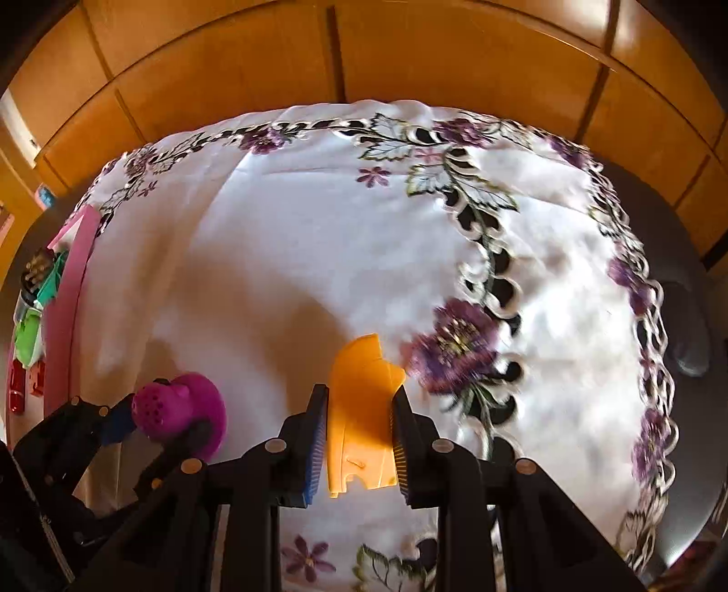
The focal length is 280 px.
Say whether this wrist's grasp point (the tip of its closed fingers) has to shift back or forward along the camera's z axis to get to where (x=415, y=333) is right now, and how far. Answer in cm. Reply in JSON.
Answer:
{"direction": "forward", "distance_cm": 2.4}

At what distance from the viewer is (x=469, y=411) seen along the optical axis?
0.132 meters

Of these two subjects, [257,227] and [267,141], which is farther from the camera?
[267,141]

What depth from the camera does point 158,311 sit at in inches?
6.52

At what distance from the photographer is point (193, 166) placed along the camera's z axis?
0.775 feet

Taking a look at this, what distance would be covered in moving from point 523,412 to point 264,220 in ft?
0.704

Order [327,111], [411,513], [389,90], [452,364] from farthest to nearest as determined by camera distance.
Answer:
1. [389,90]
2. [327,111]
3. [452,364]
4. [411,513]

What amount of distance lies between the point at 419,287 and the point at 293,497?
133mm

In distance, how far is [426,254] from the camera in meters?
0.174

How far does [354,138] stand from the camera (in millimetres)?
229

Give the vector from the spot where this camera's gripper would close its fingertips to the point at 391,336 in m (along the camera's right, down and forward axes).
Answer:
(0.017, -0.027, 0.025)

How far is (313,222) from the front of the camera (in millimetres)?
190

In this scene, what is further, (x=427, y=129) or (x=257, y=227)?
(x=427, y=129)

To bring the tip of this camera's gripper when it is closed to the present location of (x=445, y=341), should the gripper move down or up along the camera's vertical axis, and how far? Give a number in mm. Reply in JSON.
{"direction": "up", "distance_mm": 24}

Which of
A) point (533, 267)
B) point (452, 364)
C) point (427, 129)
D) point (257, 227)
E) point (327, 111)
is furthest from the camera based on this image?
point (327, 111)

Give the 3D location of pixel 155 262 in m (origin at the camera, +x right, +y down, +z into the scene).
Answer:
(-0.168, -0.046, 0.184)

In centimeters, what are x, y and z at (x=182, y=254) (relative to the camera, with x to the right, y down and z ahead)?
(-13.8, -5.0, 18.4)

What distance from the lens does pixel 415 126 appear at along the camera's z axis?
0.760 ft

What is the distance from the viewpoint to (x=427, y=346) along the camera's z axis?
15.0cm

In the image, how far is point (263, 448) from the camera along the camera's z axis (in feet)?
0.246

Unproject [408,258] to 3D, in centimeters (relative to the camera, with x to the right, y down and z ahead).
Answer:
(3.2, -3.8, 17.4)

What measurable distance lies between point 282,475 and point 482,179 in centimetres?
24.6

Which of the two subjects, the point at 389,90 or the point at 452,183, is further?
the point at 389,90

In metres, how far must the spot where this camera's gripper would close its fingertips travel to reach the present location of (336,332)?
0.041

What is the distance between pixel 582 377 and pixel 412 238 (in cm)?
14.8

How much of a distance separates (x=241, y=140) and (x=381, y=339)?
0.883 ft

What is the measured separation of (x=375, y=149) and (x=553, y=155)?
8.07 inches
